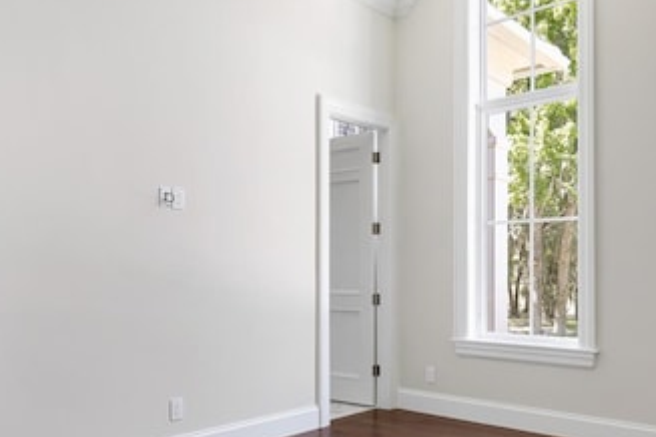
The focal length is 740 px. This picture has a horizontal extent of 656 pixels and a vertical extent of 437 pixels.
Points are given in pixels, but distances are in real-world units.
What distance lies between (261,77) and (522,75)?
186 cm

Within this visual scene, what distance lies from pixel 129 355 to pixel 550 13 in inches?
139

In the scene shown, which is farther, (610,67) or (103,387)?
(610,67)

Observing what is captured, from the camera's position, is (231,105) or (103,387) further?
(231,105)

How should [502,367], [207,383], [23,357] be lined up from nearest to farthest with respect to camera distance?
[23,357] → [207,383] → [502,367]

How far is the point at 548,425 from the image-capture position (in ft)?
15.9

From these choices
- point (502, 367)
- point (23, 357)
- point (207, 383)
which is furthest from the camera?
point (502, 367)

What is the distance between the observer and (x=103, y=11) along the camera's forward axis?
12.3 ft

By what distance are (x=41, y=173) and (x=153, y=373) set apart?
1239 mm

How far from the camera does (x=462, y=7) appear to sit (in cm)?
535

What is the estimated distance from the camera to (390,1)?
566 cm

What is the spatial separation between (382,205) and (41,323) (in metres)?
2.89

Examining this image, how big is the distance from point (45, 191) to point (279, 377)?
200 centimetres

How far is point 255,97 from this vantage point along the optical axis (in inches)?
182

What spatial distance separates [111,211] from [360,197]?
242 centimetres

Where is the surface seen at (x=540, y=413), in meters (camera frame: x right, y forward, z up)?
(1.38, 4.90, -1.26)

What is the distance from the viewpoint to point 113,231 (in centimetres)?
383

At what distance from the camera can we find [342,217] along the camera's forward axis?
19.5ft

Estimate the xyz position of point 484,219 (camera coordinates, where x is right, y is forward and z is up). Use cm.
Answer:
(114, 538, 0)

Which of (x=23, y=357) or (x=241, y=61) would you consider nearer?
(x=23, y=357)

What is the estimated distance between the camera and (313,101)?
198 inches

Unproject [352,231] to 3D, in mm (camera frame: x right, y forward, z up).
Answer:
(191, 5857, -96)

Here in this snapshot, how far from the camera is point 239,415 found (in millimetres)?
4518
